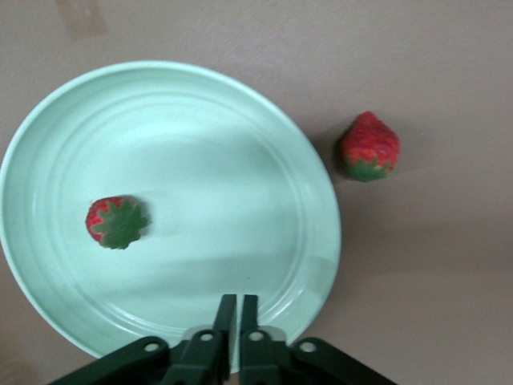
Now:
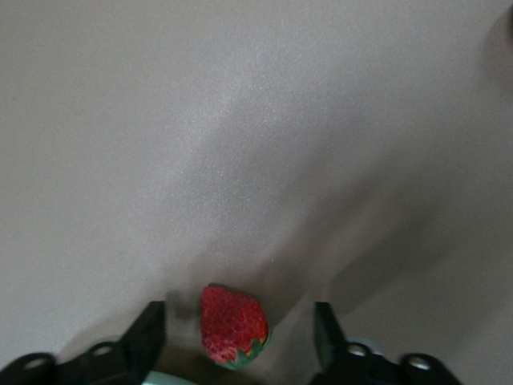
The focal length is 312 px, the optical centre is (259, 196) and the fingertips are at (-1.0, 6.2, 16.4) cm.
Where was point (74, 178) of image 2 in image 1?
out of view
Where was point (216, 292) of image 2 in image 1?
[371, 116]
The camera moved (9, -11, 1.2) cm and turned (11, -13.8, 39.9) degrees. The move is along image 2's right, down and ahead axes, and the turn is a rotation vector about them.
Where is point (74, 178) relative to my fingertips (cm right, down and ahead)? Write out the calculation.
Same point in image 1: out of view, so can't triangulate
Depth by eye ≈ 15.9 cm
Right of the camera = (x − centre x) × depth / focal length = (74 − 259) × 15.9 / 312 = -9.4 cm
Down from the camera = (y − centre y) × depth / focal length = (178 − 196) × 15.9 / 312 = -0.9 cm
From the fingertips = (right, down, depth) − fingertips = (-9.4, -0.9, 15.9) − (-1.0, 6.2, 16.4) = (-8.4, -7.1, -0.5) cm
Would closing now pinch that exact spot? no
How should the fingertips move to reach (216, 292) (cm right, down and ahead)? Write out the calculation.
Same point in image 1: (371, 116)
Lens distortion: small
With the camera's turn undone = (371, 116) rotated by (-11, 13.8, -39.9) degrees = (386, 88)
Parallax in y = 88 − 292 = -204 px
Pixels from centre = 88 − 196 = -108 px
Depth = (focal length × move down − pixels from centre × move ahead) / parallax = (312 × (-11) − (-108) × 1.2) / (-204) = (-3432 − (-129.6)) / (-204) = -3302.4 / (-204) = 16.2 cm
Right of the camera = (x − centre x) × depth / focal length = (216 − 259) × 16.2 / 312 = -2.2 cm
Down from the camera = (y − centre y) × depth / focal length = (292 − 196) × 16.2 / 312 = 5.0 cm
From the fingertips = (right, down, depth) − fingertips = (-2.2, 5.0, 16.2) − (-1.0, 6.2, 16.4) = (-1.2, -1.2, -0.2) cm
Would closing now pinch that exact spot? maybe
